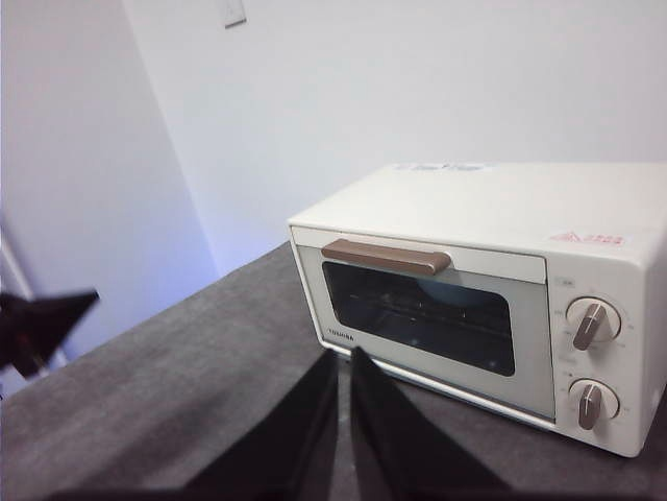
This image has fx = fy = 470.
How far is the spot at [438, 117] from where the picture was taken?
about 793 mm
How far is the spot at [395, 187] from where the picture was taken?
about 562 mm
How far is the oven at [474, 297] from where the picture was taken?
about 414 mm
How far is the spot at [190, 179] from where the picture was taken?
about 1397 mm
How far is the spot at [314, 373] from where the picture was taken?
about 105 mm
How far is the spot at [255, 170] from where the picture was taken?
about 1171 mm
